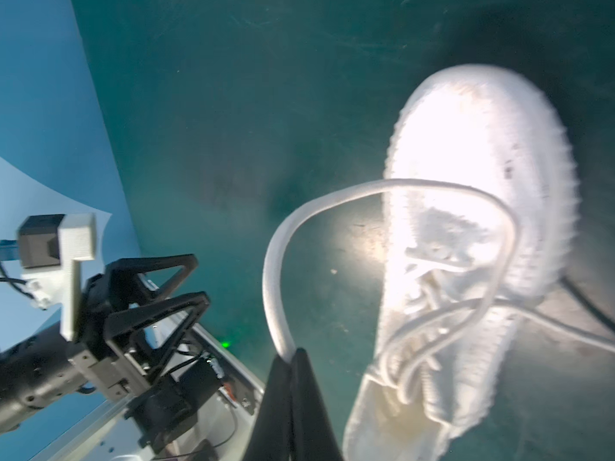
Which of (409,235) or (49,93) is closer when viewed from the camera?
(409,235)

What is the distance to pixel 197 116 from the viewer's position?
319 millimetres

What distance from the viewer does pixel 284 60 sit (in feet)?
0.731

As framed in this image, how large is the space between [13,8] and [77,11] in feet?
0.293

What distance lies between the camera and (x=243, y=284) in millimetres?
397

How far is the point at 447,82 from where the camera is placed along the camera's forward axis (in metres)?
0.139

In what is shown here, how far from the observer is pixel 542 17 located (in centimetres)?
13.4

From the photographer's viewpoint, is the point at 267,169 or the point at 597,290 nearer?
the point at 597,290

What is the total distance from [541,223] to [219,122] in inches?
10.92

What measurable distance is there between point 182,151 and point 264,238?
16.2 centimetres

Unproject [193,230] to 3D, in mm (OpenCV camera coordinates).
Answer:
(-173, -1, 433)

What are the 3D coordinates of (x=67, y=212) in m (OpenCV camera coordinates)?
(-0.473, -0.034, 0.538)

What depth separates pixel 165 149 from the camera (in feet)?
1.291

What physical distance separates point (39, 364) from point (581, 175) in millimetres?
370

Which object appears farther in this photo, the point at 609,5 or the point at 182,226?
the point at 182,226

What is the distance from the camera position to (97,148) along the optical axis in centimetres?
53.3

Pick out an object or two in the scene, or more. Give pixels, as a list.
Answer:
- lace (272, 259)

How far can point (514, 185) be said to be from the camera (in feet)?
0.471
